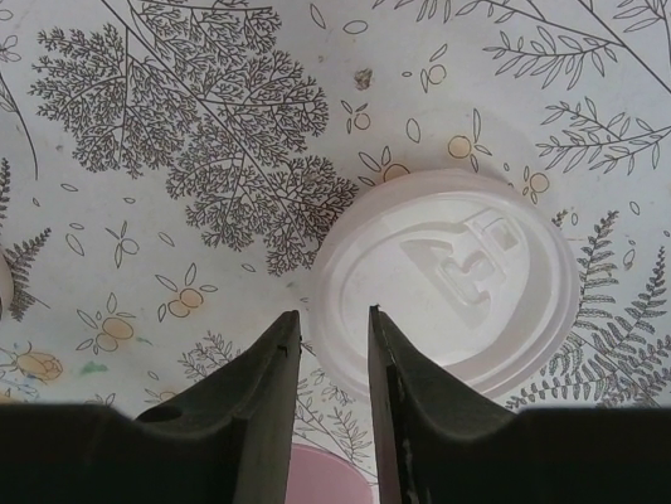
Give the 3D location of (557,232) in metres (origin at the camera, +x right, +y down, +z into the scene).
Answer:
(0.075, -0.007, 0.167)

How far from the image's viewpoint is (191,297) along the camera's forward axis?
7.95 inches

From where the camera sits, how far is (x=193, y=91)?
0.534 feet

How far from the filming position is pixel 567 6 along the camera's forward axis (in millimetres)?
153

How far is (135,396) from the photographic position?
228 mm

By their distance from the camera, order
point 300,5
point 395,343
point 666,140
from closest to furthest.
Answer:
point 395,343
point 300,5
point 666,140

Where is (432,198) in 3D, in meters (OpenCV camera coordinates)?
(0.032, -0.018, 0.163)

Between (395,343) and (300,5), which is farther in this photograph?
(300,5)

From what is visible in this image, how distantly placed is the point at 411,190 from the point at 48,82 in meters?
0.124

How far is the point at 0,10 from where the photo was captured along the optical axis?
15.0 cm

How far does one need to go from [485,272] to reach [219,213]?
100 mm

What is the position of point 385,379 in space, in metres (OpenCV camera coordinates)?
(0.010, 0.024, 0.095)

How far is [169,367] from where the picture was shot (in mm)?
220

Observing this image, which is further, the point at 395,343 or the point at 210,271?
the point at 210,271

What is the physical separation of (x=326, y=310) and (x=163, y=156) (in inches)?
3.10

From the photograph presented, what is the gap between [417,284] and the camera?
0.594 feet

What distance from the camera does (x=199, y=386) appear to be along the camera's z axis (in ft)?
0.292

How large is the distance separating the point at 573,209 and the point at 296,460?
0.168 meters

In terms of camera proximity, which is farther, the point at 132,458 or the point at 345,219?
the point at 345,219

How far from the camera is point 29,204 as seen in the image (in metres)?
0.181

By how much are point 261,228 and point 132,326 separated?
0.241 ft

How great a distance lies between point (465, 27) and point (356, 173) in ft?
0.191

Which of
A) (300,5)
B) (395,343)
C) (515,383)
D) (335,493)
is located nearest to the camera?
(395,343)
